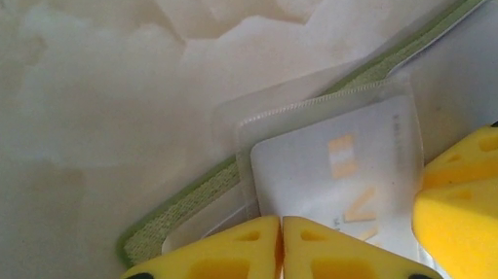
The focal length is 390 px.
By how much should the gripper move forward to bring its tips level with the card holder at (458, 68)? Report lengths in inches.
Around 2.6 inches.
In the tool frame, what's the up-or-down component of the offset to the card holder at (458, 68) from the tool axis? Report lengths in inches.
Up by 0.7 inches.
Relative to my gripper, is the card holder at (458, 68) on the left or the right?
Right.
